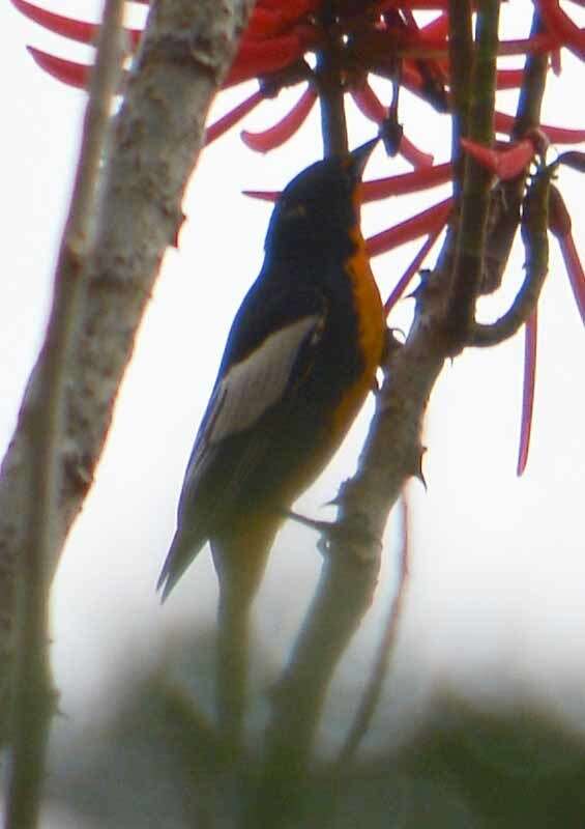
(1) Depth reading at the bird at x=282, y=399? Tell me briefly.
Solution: Approximately 28.8 inches.
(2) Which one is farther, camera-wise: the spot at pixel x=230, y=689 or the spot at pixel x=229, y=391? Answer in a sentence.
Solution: The spot at pixel x=229, y=391 is further away.
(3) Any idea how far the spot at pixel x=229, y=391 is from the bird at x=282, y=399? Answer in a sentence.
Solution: It's about 0.7 inches.
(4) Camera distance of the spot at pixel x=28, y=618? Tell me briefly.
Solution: Depth: 12.5 inches.
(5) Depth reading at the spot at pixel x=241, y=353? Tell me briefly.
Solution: 29.6 inches or so.
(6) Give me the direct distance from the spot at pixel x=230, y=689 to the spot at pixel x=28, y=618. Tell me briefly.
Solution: ~1.2 inches
